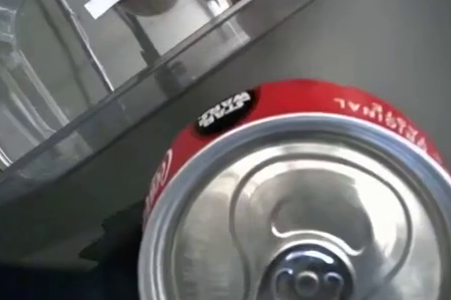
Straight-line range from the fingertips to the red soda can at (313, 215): 0.045 m.
